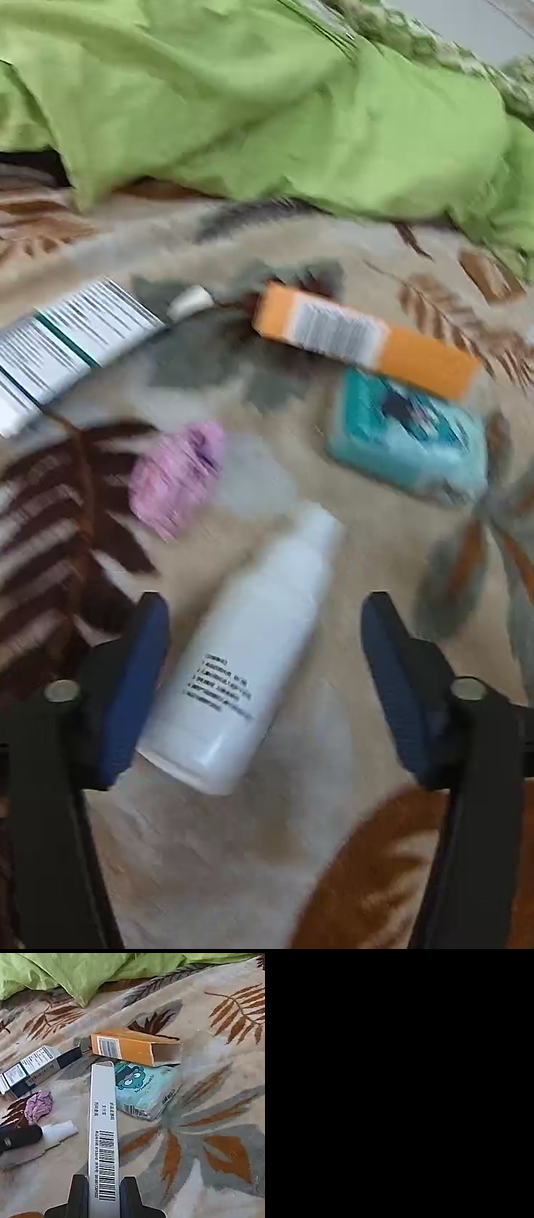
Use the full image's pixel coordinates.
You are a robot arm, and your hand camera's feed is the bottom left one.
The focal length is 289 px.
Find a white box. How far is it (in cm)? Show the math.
Pixel: (104, 1140)
Edges: (87, 1171), (119, 1170)
Size in pixels = √((119 − 87)² + (1171 − 1170)²) = 32 px
Physical size ≈ 1.3 cm
Depth = focal length × physical size ÷ size in pixels = 289 × 1.3 ÷ 32 = 11.7 cm
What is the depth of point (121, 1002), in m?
0.442
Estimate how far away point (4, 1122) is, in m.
0.342
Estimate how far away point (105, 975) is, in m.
0.467
